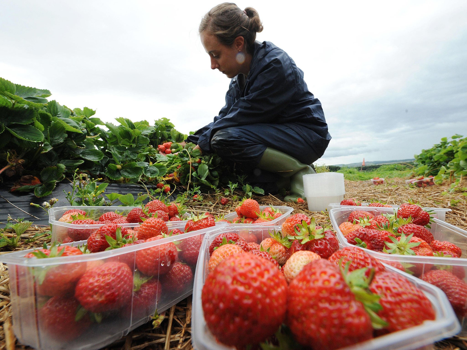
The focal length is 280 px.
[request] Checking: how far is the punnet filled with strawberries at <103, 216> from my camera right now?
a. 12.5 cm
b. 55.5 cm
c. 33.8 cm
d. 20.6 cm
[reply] c. 33.8 cm
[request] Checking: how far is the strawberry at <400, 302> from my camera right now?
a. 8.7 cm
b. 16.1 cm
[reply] b. 16.1 cm
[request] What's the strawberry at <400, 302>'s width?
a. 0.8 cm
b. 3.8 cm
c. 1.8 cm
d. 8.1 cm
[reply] b. 3.8 cm
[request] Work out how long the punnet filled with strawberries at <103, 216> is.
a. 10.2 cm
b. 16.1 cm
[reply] b. 16.1 cm
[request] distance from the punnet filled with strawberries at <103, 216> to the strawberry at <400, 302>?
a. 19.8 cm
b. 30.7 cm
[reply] b. 30.7 cm
